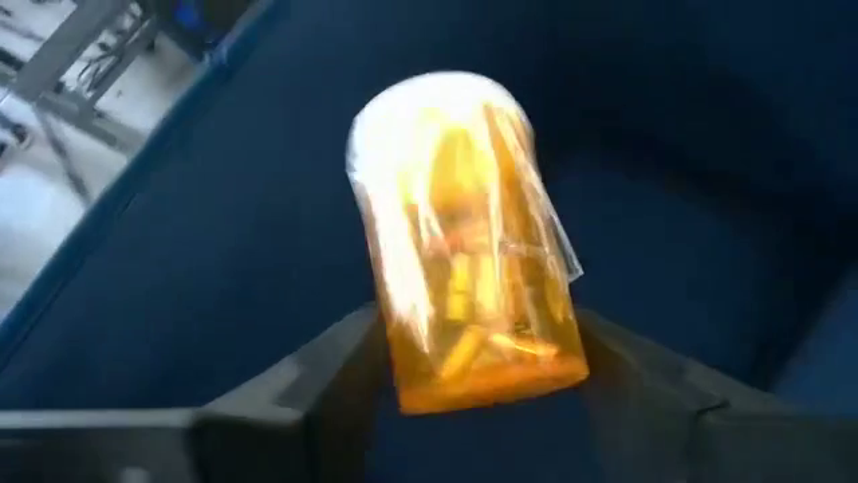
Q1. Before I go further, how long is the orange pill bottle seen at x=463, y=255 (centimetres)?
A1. About 7.7 centimetres.

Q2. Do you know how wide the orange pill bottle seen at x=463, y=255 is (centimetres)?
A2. About 4.3 centimetres.

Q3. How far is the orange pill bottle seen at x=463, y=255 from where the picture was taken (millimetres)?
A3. About 91 millimetres.

